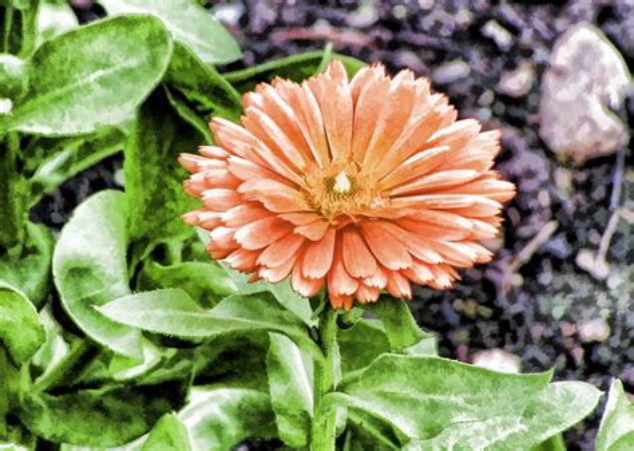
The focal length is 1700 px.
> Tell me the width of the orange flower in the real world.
6.2 centimeters.
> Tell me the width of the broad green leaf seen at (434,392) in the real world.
1.5 centimeters.
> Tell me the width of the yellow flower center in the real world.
1.4 centimeters.
